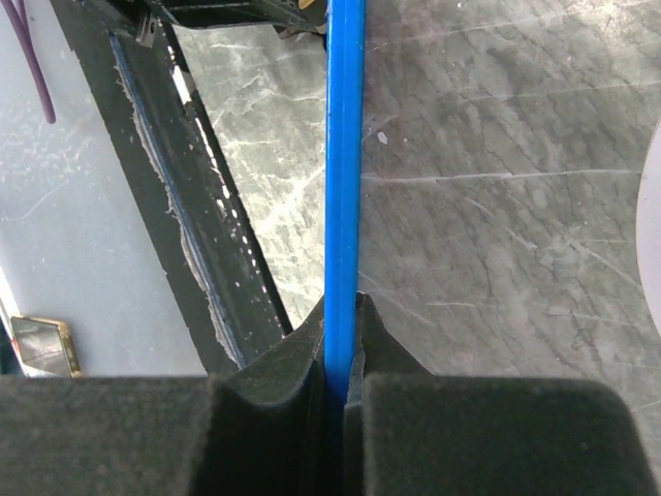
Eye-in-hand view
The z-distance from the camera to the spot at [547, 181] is 9 in.
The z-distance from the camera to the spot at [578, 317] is 9 in.
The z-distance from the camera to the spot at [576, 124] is 8 in.
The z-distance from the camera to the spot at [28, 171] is 22 in.
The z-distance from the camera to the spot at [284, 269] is 14 in.
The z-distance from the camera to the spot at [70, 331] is 23 in.
